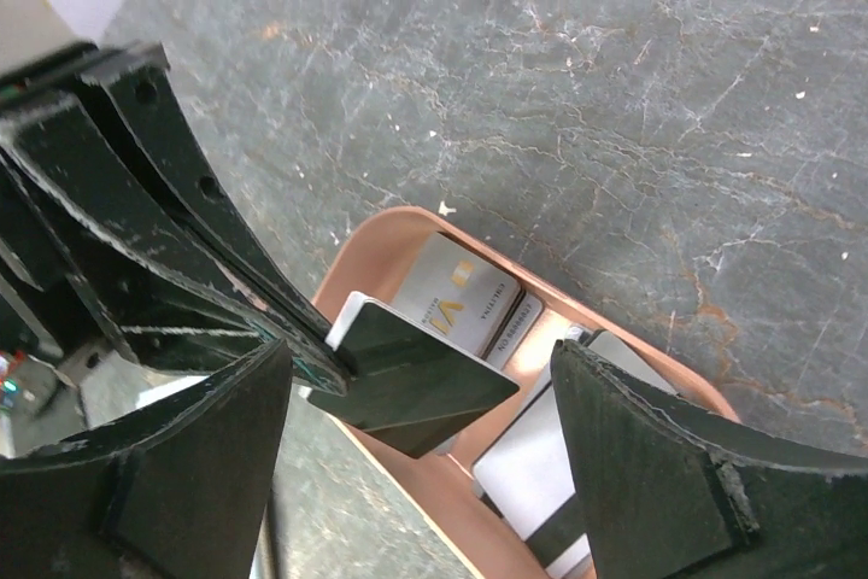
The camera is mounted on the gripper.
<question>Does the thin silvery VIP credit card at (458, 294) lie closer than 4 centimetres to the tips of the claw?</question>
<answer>no</answer>
